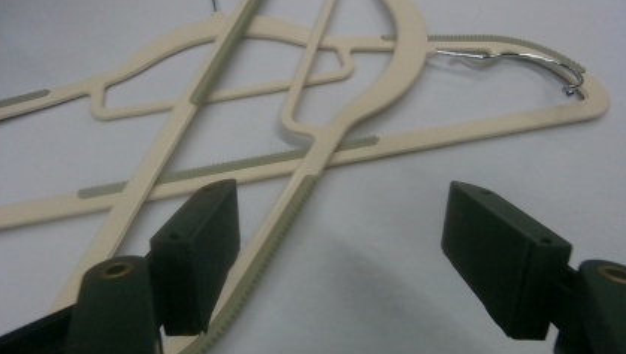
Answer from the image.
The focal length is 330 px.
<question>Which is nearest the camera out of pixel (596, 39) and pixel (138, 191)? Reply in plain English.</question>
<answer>Pixel (138, 191) is closer.</answer>
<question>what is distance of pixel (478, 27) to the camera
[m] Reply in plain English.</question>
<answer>I'd estimate 0.215 meters.</answer>
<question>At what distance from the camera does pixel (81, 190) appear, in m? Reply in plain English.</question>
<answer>The camera is 0.158 meters from pixel (81, 190).</answer>
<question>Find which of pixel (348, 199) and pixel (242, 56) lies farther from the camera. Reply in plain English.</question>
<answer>Pixel (242, 56) is further.</answer>
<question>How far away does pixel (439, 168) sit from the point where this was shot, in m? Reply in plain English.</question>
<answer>It's about 0.165 meters away.</answer>
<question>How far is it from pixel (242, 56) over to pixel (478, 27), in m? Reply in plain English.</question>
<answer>About 0.156 meters.</answer>
